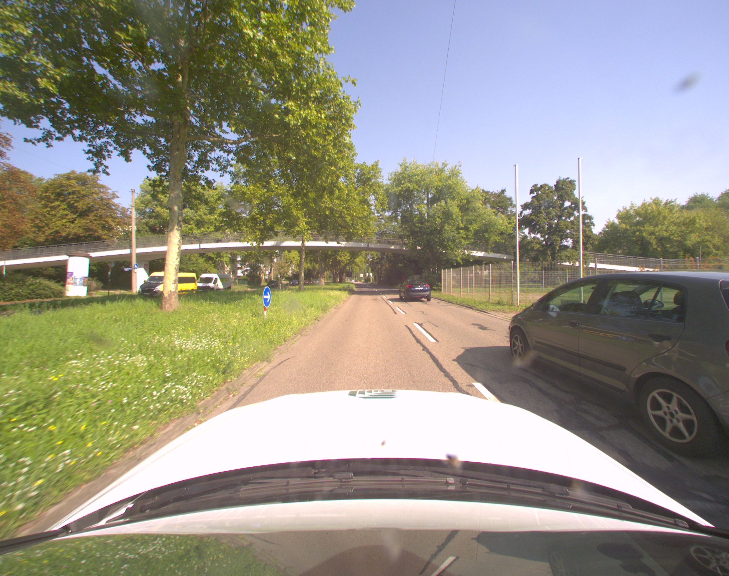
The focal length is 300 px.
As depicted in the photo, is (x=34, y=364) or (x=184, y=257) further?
(x=184, y=257)

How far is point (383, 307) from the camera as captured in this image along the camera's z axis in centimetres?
1675

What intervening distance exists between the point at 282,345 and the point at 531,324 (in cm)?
509

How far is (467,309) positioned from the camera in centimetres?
1460

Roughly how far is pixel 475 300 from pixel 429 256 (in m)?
12.8

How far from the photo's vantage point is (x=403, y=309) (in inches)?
599

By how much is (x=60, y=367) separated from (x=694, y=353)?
6.74 metres

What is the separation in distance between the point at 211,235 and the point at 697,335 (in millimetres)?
53775

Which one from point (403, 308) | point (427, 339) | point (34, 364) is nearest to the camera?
point (34, 364)

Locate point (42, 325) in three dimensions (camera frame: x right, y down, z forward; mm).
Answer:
(-6916, 785, 6504)

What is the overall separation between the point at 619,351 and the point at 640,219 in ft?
166

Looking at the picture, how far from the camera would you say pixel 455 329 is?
8947mm

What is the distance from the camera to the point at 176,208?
9.94 metres

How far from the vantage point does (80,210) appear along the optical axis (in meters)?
36.8

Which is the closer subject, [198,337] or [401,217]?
[198,337]

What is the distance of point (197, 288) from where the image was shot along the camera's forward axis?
61.2ft

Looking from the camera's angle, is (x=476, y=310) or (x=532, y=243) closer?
(x=476, y=310)

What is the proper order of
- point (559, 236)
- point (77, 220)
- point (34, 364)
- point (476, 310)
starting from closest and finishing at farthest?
point (34, 364) → point (476, 310) → point (559, 236) → point (77, 220)

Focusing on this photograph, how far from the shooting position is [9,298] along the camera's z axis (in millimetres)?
21344

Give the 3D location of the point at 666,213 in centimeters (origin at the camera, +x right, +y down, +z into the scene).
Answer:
(3713, -903, 3552)

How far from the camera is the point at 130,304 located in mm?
12078

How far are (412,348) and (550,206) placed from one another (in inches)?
1320

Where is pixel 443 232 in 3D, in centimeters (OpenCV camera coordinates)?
(703, -484, 2599)
